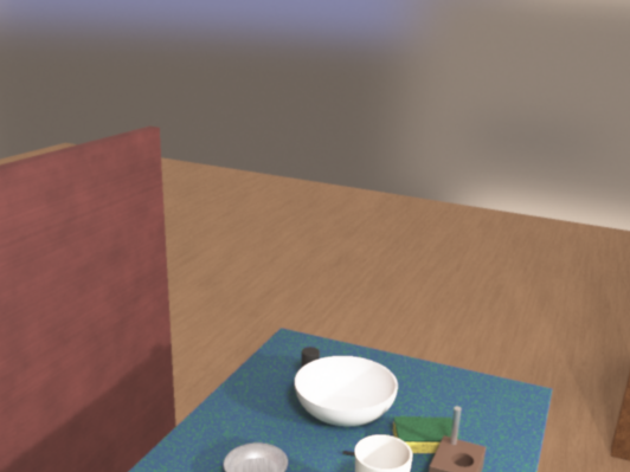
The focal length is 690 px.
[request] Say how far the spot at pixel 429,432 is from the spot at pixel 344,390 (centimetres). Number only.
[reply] 17
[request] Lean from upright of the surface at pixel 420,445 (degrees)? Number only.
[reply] 3
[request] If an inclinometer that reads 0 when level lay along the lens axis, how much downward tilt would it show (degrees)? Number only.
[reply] 20
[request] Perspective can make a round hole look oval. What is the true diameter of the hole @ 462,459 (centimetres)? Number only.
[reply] 3
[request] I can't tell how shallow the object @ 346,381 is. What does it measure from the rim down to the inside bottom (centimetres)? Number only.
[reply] 5
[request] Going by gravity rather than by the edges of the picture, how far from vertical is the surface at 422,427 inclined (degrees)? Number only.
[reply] 90
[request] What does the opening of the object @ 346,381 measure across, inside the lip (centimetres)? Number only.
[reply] 15
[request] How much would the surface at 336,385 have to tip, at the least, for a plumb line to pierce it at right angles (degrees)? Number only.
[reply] 41
